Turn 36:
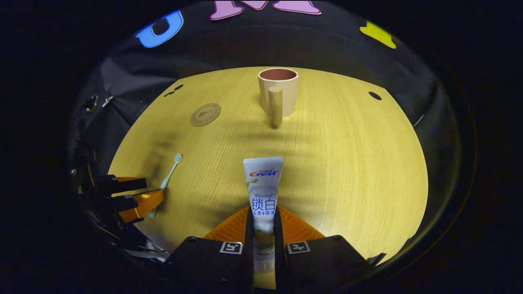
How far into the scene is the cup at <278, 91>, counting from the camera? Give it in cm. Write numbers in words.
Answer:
Eighteen centimetres
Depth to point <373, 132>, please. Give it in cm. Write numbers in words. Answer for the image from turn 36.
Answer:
Twenty-three centimetres
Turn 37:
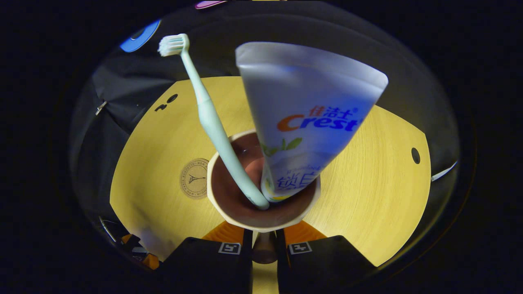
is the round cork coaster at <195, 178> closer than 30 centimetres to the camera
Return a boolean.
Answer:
True
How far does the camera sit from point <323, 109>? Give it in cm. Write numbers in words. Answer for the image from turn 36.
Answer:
Twenty-eight centimetres
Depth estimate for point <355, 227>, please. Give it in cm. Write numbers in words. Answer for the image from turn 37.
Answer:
Fourteen centimetres
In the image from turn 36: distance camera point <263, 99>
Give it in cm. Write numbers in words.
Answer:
Twenty-five centimetres
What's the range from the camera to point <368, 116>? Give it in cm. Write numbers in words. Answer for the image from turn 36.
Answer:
Twenty-five centimetres
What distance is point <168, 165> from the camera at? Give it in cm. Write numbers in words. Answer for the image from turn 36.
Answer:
Twenty-four centimetres
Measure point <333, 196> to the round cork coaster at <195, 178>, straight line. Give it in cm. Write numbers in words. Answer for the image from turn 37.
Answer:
Twenty-five centimetres
